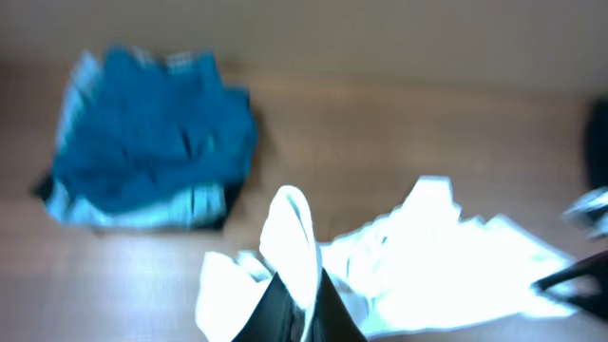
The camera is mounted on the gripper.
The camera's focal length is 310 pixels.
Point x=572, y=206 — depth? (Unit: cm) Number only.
53.3
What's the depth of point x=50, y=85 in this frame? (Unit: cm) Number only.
55.4
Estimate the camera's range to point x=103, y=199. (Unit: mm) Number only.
385
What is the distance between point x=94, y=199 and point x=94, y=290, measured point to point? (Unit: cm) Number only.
13.8
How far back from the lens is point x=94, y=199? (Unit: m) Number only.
0.381
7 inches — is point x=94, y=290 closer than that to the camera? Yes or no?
no
